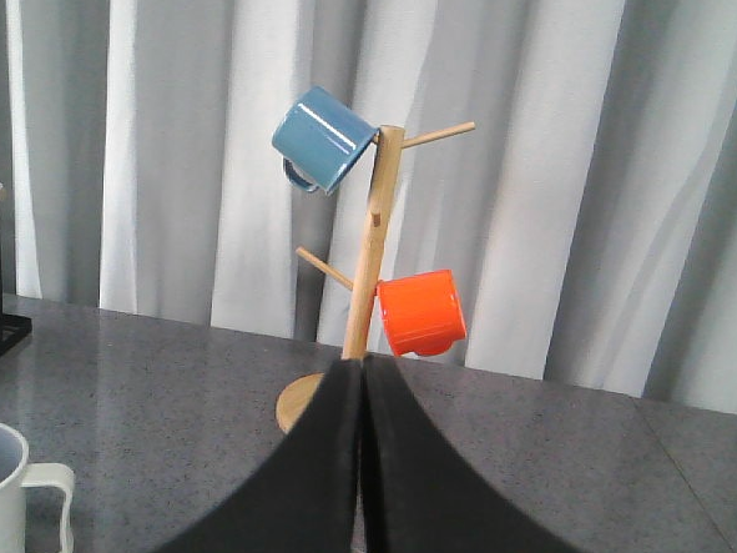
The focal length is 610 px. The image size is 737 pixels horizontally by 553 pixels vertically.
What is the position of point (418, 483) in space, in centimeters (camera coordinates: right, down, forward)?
(0.6, 2.5, 7.5)

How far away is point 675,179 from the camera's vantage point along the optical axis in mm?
641

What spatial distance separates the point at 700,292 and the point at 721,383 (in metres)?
0.113

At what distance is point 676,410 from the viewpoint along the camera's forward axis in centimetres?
73.9

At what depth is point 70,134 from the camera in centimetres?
69.2

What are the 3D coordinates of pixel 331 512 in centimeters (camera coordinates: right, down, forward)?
(-0.4, 2.7, 7.2)

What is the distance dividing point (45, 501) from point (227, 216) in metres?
0.352

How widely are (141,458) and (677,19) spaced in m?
0.640

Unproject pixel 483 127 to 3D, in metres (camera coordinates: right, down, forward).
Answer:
(0.127, -0.165, 0.678)

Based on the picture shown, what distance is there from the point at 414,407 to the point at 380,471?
0.055 feet

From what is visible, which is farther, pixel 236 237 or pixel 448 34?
pixel 236 237

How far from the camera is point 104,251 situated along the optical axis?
71.3 cm

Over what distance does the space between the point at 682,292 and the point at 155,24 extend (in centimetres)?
66.1

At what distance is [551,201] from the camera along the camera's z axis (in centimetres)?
66.2

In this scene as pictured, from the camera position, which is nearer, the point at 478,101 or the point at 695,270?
the point at 478,101

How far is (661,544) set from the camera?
0.520 meters

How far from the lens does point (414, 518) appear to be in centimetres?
6.7

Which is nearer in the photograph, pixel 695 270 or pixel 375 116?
pixel 375 116

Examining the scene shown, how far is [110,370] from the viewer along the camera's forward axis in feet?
2.042

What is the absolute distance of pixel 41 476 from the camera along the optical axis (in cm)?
36.2

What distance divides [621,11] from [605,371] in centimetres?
39.8
